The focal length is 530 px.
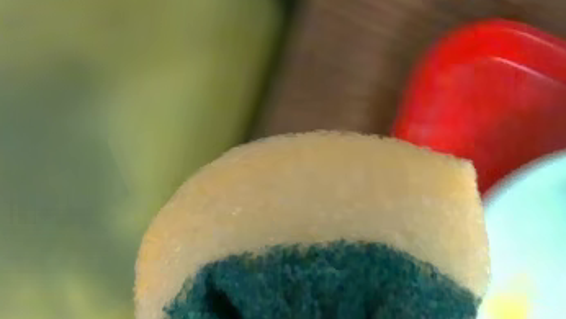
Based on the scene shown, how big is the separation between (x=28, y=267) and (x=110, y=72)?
92 mm

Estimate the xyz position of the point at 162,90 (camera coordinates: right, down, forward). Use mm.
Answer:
(-54, -31, 246)

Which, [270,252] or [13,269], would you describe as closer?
[270,252]

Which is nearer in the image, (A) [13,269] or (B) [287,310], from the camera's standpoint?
(B) [287,310]

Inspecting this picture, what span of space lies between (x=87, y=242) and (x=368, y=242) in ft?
0.65

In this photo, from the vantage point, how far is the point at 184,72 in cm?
24.7

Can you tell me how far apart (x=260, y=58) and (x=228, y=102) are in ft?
0.08

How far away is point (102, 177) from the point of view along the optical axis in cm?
24.1

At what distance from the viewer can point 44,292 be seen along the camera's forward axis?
0.24m

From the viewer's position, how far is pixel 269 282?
2.74 inches

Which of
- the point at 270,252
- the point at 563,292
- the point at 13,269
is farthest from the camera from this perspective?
the point at 563,292

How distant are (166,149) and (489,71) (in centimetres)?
16.3

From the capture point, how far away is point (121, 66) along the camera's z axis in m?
0.24

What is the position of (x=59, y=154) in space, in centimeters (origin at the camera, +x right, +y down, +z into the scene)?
(-9.7, -0.2, 24.0)

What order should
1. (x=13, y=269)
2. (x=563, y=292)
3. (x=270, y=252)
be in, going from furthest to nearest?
(x=563, y=292), (x=13, y=269), (x=270, y=252)

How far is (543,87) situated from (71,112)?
0.754ft

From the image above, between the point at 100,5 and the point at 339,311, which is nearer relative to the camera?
the point at 339,311

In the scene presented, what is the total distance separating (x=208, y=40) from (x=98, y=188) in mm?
83

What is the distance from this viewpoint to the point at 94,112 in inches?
9.52

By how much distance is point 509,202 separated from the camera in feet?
0.83

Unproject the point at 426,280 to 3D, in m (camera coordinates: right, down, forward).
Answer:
(0.019, 0.016, 0.070)

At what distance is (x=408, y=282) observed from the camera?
71 mm

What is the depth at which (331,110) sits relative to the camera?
25.7 cm
